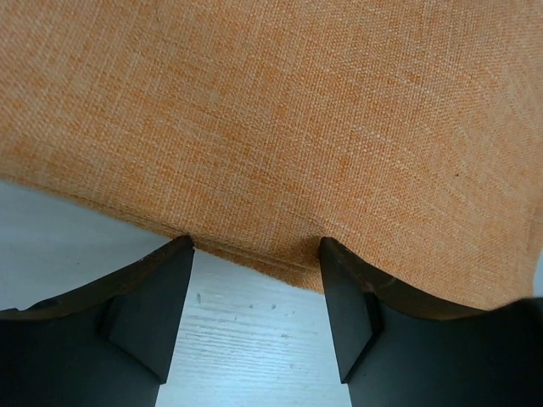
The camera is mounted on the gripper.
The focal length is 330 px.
Along the tool's pointing axis, how far past the tip is the cloth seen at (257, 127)? [cm] Roughly is fine. Return JSON.
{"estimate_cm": 4}
